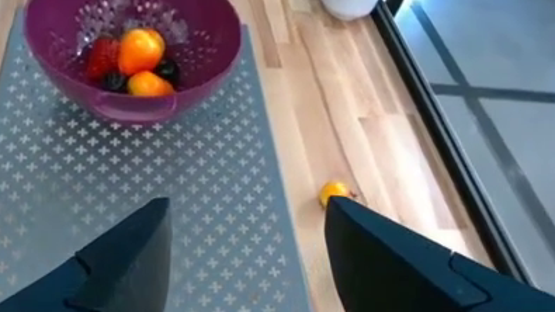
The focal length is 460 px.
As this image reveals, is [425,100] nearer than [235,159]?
No

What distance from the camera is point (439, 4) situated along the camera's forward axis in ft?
8.618

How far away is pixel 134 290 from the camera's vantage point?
0.237 ft

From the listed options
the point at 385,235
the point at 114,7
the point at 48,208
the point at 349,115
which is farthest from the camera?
the point at 349,115

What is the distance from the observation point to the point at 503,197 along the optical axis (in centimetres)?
186.2

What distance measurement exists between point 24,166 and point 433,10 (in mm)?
2610

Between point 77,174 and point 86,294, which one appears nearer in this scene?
point 86,294

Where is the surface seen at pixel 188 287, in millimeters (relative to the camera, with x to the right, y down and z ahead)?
(-55, 81, 280)

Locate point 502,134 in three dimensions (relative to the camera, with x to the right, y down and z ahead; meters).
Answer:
(0.946, -0.095, 2.088)

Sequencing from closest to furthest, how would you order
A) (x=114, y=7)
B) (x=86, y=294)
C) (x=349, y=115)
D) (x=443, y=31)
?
(x=86, y=294), (x=114, y=7), (x=349, y=115), (x=443, y=31)

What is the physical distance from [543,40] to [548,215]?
124.7 cm

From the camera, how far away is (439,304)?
2.64 inches

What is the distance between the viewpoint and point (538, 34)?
2.705 m

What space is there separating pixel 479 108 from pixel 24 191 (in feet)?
7.088

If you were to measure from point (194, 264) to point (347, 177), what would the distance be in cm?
29.7

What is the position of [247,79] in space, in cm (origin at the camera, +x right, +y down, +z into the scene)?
(-2.7, -6.8, 40.4)

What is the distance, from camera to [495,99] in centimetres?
223.0

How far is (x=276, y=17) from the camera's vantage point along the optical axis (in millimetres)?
704

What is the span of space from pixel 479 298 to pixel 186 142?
29.8cm

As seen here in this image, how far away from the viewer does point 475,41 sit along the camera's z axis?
2486 millimetres

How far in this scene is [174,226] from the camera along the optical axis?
301mm

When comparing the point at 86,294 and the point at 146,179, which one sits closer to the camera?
the point at 86,294
